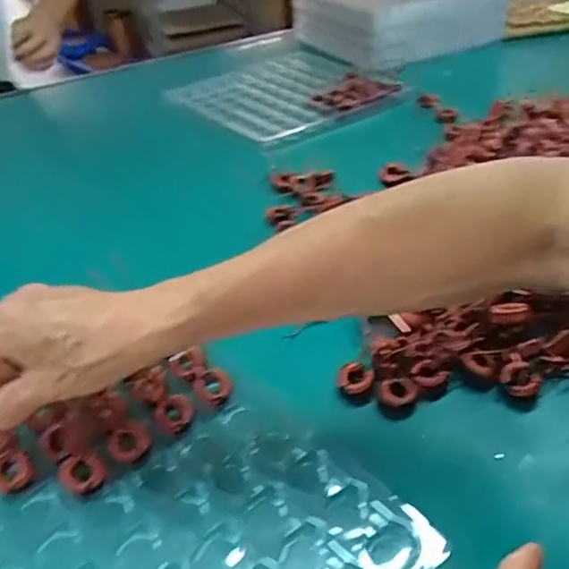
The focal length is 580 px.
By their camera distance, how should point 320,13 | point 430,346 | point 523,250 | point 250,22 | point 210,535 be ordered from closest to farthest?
1. point 523,250
2. point 210,535
3. point 430,346
4. point 320,13
5. point 250,22

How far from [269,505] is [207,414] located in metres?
0.086

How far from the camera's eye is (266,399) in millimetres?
420

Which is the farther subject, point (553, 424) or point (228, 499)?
point (553, 424)

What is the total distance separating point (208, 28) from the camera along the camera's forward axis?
2.704 metres

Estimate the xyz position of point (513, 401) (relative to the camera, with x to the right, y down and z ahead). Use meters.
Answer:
(0.157, 0.080, 0.403)

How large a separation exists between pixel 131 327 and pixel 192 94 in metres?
0.672

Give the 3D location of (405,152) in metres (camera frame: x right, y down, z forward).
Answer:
(0.159, -0.173, 0.766)

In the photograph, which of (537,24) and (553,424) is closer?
(553,424)

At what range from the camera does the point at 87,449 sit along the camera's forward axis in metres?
0.383

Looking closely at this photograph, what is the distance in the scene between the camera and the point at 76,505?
36.2 cm

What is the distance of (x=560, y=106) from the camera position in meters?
0.717

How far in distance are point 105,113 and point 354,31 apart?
0.444 m

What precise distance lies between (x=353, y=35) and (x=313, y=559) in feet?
2.985

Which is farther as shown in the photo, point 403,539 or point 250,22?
point 250,22

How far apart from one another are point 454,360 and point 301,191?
0.303m

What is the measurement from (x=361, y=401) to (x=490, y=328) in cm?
11.2

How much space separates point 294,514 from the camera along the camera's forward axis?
13.32 inches

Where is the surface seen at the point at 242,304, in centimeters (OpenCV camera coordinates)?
(-2.3, 1.1, 32.1)

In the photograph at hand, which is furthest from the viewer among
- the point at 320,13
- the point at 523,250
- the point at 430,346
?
the point at 320,13

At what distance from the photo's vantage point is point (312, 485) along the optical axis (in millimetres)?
353

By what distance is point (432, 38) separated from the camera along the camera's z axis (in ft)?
3.613

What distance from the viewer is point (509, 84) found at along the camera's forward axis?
3.350ft
